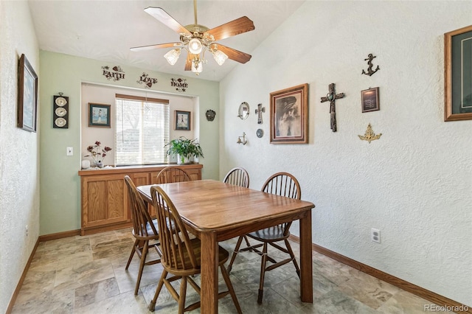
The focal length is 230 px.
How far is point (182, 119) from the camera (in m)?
4.156
